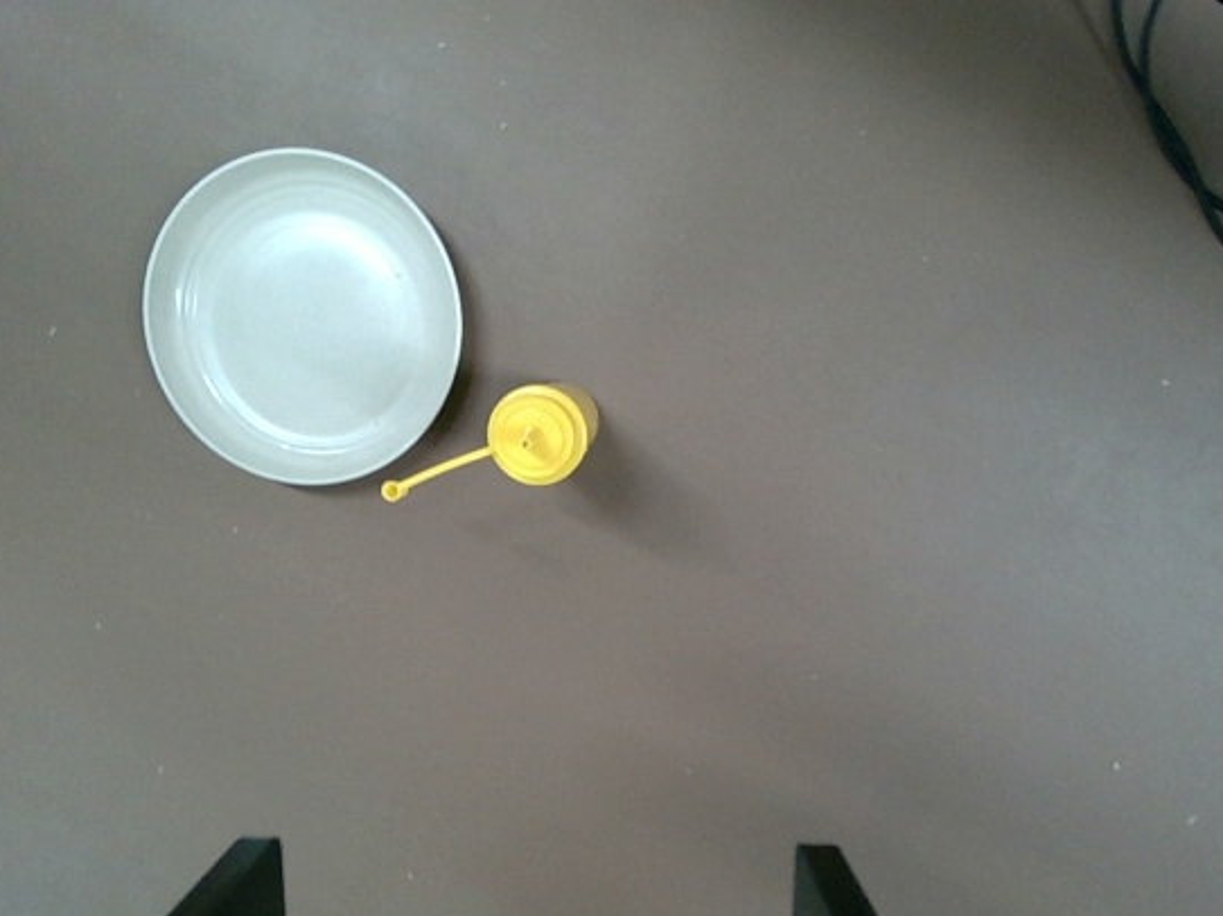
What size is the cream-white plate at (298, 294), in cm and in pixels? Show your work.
Real span ≈ 19.8 cm
Edges: (302, 150), (302, 483)
Span in the image = 483 - 150 = 333 px
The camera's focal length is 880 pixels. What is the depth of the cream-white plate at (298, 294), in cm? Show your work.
Distance = focal length × real span / span in the image = 880 × 19.8 / 333 = 52.3 cm
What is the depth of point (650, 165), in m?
0.522
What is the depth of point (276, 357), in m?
0.551
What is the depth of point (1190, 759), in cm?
57.0
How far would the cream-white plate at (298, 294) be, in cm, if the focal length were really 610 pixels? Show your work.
Distance = focal length × real span / span in the image = 610 × 19.8 / 333 = 36.3 cm
